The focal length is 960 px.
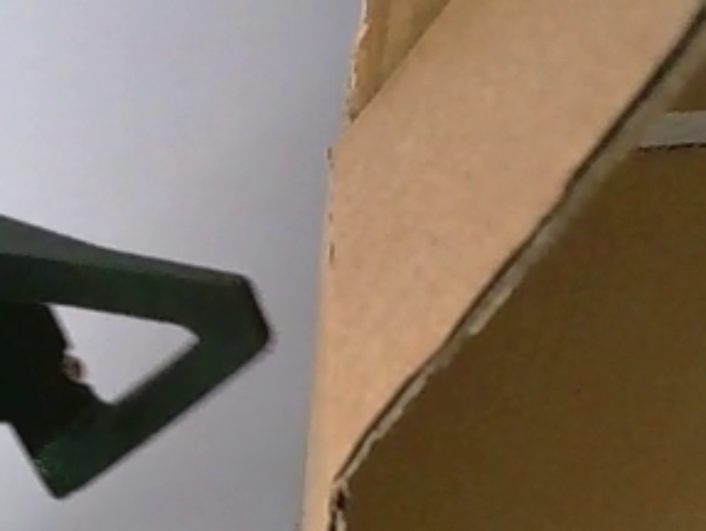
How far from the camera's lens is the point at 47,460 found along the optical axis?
0.666ft

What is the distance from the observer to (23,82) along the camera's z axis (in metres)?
0.516

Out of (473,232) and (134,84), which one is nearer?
(473,232)

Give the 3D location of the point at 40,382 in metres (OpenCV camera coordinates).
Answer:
(-0.068, 0.025, 0.203)

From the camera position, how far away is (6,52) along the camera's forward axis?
0.509 meters

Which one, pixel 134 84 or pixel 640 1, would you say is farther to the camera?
pixel 134 84

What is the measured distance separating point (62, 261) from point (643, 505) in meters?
0.113

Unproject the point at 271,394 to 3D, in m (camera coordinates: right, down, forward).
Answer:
(-0.050, 0.080, 0.587)

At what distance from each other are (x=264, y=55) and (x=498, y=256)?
19.65 inches

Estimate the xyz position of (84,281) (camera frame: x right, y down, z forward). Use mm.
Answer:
(-51, 3, 182)

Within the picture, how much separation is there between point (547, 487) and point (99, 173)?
0.455 meters

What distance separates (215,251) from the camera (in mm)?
568

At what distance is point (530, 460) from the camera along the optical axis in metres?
0.123

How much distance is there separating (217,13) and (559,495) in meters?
0.441

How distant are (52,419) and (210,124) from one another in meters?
0.358

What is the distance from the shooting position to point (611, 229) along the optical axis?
0.376ft

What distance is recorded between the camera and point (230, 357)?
18.0 centimetres

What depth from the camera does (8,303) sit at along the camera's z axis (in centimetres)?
19.9

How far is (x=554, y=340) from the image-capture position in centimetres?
11.8

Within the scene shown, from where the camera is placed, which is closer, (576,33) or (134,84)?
(576,33)
